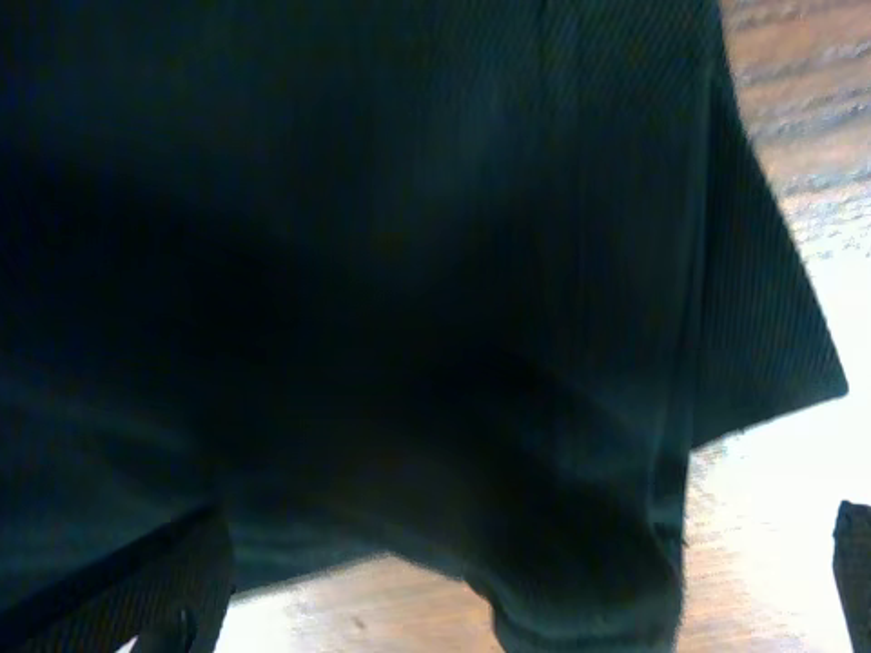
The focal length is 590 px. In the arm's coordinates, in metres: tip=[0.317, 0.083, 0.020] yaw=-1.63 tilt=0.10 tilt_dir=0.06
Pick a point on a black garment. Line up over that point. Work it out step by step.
Black garment: pixel (376, 287)
Where the gripper would land: (514, 465)
Error right in the image ≈ -0.025 m
Error up in the image ≈ 0.035 m
Image right, in the arm's axes = (cos(yaw), sin(yaw)) = (cos(-1.63), sin(-1.63)) = (-0.059, -0.998)
Image up, in the arm's axes = (-sin(yaw), cos(yaw)) = (0.998, -0.059)
Move = error right × image right + error up × image up = -0.025 × (-0.059, -0.998) + 0.035 × (0.998, -0.059) = (0.036, 0.023) m
Target = tip + move = (0.317, 0.083) + (0.036, 0.023) = (0.353, 0.106) m
Length of the move = √(0.036² + 0.023²) = 0.043 m
Lined up before the move (within 0.02 m)? 0.043 ≥ 0.02, so no
